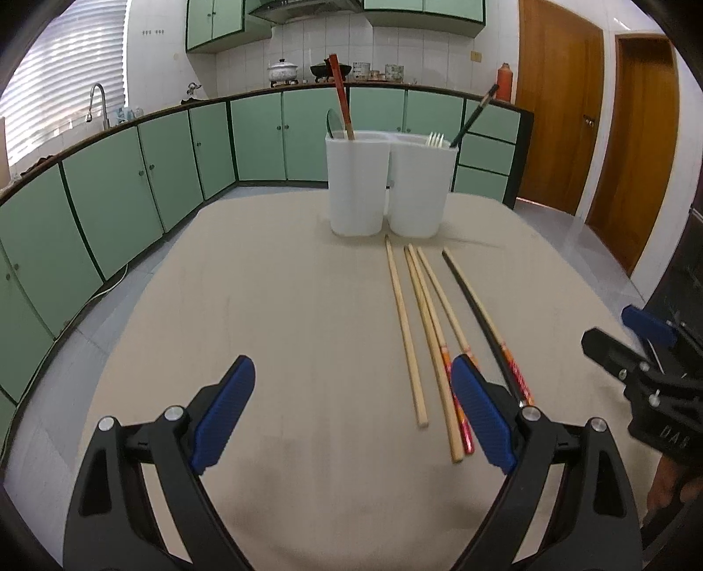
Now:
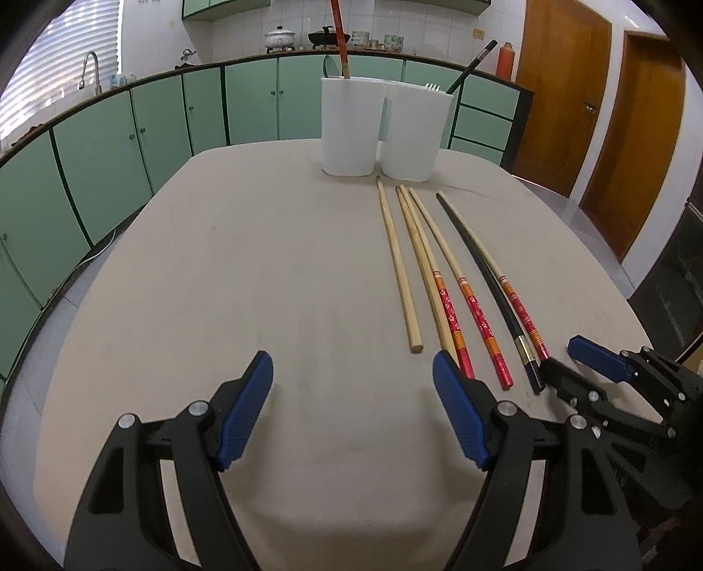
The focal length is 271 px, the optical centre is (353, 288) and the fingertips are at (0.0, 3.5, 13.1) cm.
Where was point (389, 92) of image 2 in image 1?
[393, 148]
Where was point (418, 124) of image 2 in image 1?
[424, 181]
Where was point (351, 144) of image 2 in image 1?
[359, 204]
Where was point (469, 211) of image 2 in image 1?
[475, 269]
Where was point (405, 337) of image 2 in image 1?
[413, 414]
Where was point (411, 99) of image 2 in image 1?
[416, 156]
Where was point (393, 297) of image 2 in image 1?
[402, 375]
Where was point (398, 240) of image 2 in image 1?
[407, 313]
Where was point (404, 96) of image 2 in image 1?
[409, 153]
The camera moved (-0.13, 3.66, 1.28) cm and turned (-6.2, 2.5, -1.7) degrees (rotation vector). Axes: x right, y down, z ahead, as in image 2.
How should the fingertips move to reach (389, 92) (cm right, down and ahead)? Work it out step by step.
Same point in image 1: (393, 148)
Lens distortion: too large to triangulate
Estimated depth ≈ 23.0 cm
Right of the camera ≈ 3.8 cm
Down from the camera ≈ -20.8 cm
Offset = (right, down, depth) − fingertips = (3.8, -20.8, 23.0) − (0.0, 3.5, 13.1) = (3.8, -24.3, 9.9) cm
Between the fingers? no
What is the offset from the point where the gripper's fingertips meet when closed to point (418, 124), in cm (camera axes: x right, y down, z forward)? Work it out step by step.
Same point in image 1: (424, 181)
Lens distortion: too large to triangulate
Estimated depth ≈ 25.8 cm
Right of the camera ≈ 7.3 cm
Down from the camera ≈ -18.4 cm
Offset = (right, down, depth) − fingertips = (7.3, -18.4, 25.8) − (0.0, 3.5, 13.1) = (7.3, -21.9, 12.7) cm
Between the fingers? no
